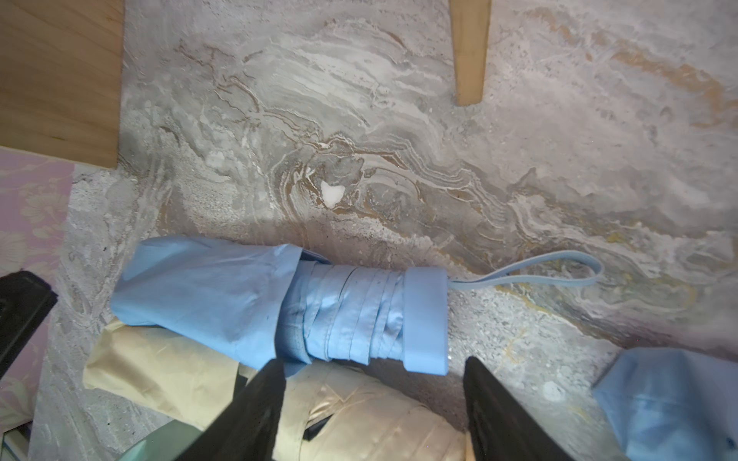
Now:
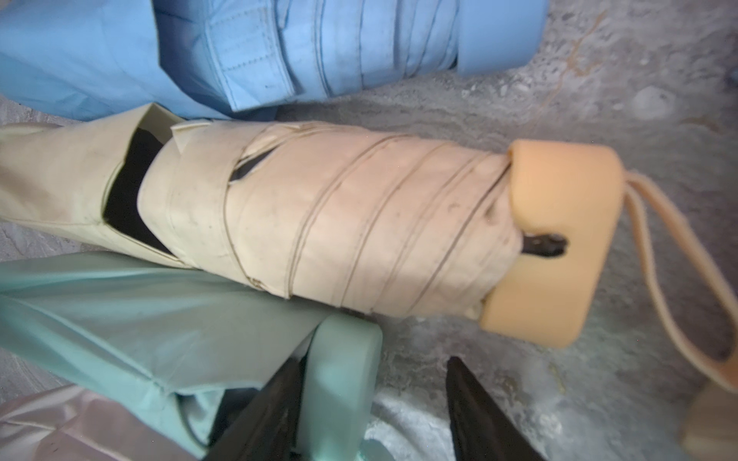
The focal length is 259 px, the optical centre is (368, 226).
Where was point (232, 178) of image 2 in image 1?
[304, 436]
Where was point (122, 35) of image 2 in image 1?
[238, 343]
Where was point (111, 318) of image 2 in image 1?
out of view
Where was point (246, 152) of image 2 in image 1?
[311, 415]
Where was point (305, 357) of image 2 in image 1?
out of view
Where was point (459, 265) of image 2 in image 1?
out of view
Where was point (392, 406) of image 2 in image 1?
out of view
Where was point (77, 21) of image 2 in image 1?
[204, 319]
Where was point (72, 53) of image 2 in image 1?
[195, 327]
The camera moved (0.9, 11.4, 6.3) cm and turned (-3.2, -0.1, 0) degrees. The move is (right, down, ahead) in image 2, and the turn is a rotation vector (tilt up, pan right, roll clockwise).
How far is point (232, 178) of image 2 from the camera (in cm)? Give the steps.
Same point in image 1: (304, 436)
Lens distortion: small, but non-square pixels can throw off triangulation
Estimated depth ≈ 8.4 cm
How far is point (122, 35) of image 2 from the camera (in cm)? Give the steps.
Same point in image 1: (238, 343)
Lens distortion: small, but non-square pixels can throw off triangulation
Estimated depth ≈ 8.7 cm
